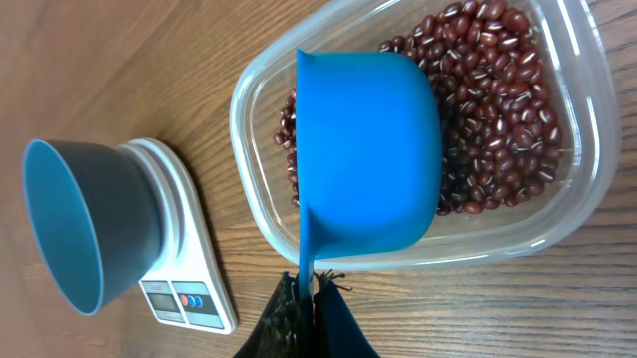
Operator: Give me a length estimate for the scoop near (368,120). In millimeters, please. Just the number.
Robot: 73
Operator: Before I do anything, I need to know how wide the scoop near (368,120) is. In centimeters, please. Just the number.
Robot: 4.8
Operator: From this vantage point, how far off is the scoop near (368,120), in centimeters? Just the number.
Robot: 10.4
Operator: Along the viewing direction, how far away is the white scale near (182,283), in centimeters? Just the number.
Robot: 34.6
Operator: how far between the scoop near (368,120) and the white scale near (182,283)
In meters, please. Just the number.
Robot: 0.320
